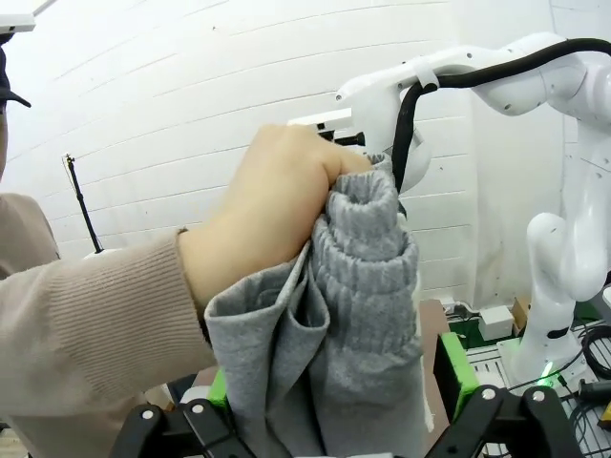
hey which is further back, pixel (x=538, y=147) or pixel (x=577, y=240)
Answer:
Pixel (x=538, y=147)
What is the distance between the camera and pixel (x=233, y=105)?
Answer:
Around 5.4 ft
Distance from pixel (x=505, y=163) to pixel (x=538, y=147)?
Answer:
Around 0.7 ft
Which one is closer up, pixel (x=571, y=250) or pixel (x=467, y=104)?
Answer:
Pixel (x=571, y=250)
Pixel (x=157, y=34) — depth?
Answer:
Around 4.9 ft
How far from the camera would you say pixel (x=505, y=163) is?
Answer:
Around 4.8 ft
